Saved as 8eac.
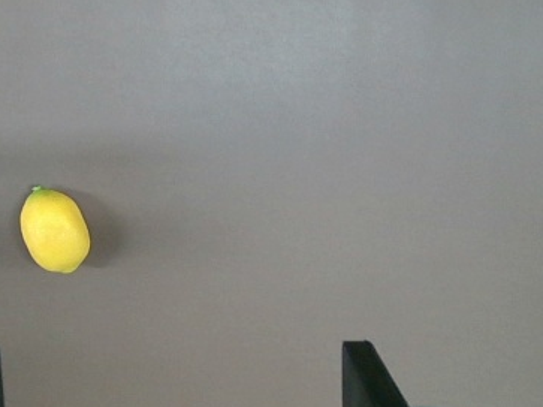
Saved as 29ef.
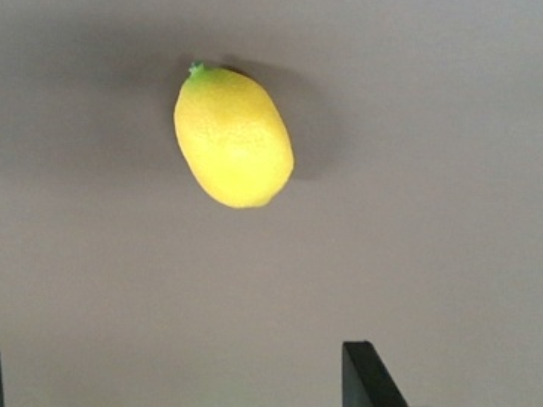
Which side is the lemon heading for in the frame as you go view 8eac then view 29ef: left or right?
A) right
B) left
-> A
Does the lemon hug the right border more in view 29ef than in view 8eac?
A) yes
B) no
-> A
